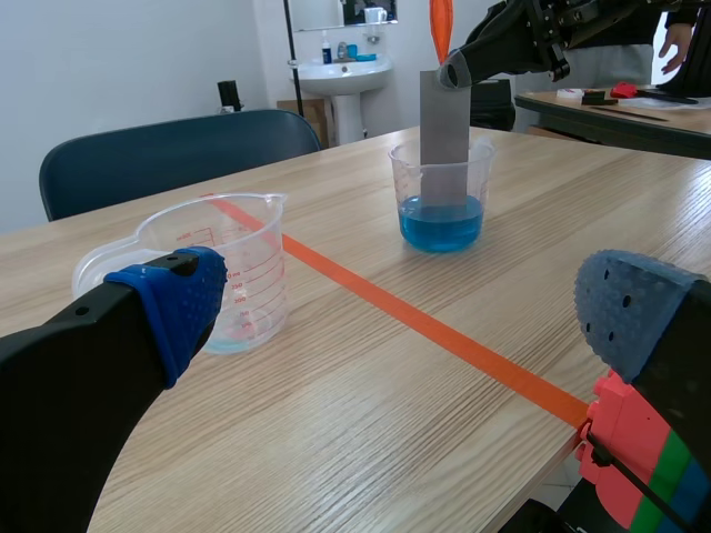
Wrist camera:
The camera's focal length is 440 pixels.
(1) Which sits closer to the camera, the surface at (432, 323) or the surface at (121, 505), in this frame?
Options: the surface at (121, 505) | the surface at (432, 323)
Solution: the surface at (121, 505)
(2) Identify the one closer to the camera: the surface at (376, 161) or the surface at (421, 265).
Options: the surface at (421, 265) | the surface at (376, 161)
Solution: the surface at (421, 265)
(3) Is it the case that the surface at (190, 198) is closer to the camera than the surface at (378, 297)?
Options: Yes | No
Solution: No
(4) Distance of the surface at (334, 476) from the lens?
Options: 21 centimeters | 10 centimeters | 5 centimeters | 42 centimeters
Solution: 21 centimeters
